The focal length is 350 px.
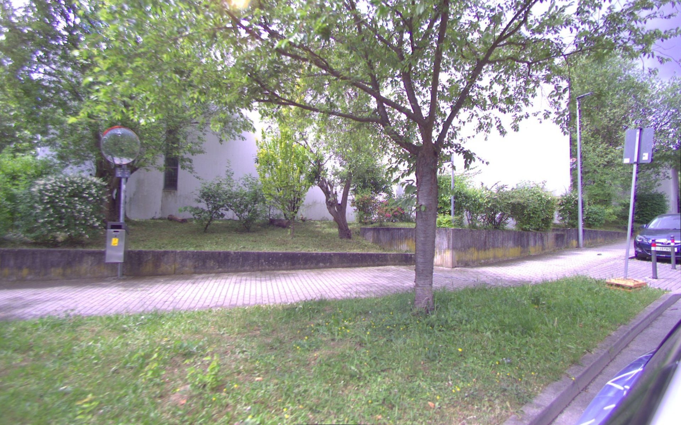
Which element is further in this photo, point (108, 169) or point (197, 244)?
point (108, 169)

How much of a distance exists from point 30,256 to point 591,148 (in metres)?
24.5

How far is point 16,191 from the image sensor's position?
27.4 ft

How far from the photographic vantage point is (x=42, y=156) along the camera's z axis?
42.7 ft

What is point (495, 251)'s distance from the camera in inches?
409

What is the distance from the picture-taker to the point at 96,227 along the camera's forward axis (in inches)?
334

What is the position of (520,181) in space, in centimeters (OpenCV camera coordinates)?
(641, -91, 1224)

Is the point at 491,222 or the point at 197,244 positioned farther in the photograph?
the point at 491,222

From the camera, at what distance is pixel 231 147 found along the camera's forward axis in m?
15.3

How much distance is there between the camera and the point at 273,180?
10484 millimetres

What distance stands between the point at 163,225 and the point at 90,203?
3.92m

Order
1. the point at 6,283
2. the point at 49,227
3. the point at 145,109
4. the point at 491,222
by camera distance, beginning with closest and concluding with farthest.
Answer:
the point at 145,109 → the point at 6,283 → the point at 49,227 → the point at 491,222

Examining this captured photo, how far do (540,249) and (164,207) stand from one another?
1463 cm

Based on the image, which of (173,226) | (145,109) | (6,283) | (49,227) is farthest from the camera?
(173,226)

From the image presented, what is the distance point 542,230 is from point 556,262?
10.3 ft

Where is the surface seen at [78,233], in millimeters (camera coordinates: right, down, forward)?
(-6153, 590, 8434)

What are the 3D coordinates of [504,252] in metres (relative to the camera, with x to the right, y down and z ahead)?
(5.14, 1.29, 10.72)

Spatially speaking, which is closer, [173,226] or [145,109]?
[145,109]

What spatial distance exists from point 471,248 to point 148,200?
39.7 feet

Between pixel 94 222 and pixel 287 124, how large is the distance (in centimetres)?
579

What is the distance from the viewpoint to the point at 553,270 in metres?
8.43

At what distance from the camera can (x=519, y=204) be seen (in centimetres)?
1099

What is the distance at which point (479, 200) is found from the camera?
9624 millimetres
